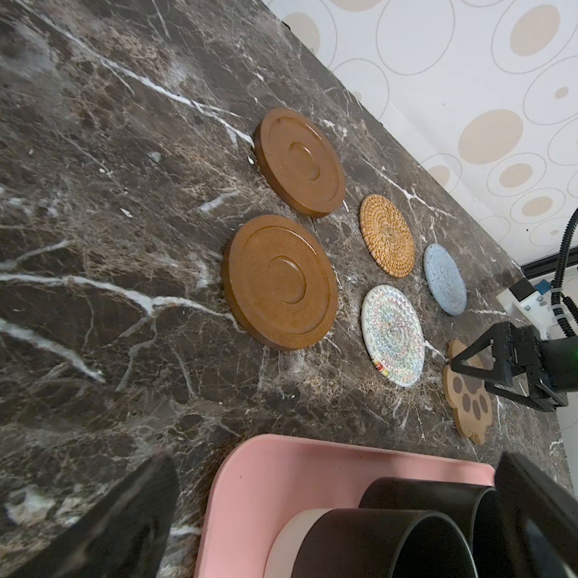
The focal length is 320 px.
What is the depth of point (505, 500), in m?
0.090
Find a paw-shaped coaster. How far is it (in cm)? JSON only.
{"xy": [465, 392], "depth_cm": 43.3}
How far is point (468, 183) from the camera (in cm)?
65.8
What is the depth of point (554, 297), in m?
0.402
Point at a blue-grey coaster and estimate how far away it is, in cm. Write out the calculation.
Location: (442, 273)
Edge pixels: (429, 245), (459, 314)
Size in pixels = √((459 − 429)² + (314 − 245)²) = 75 px
True size ≈ 10.6 cm
Distance from the camera = focal length × true size ÷ size in pixels = 320 × 10.6 ÷ 75 = 45.2 cm
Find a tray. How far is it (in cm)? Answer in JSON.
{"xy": [282, 476], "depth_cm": 22.5}
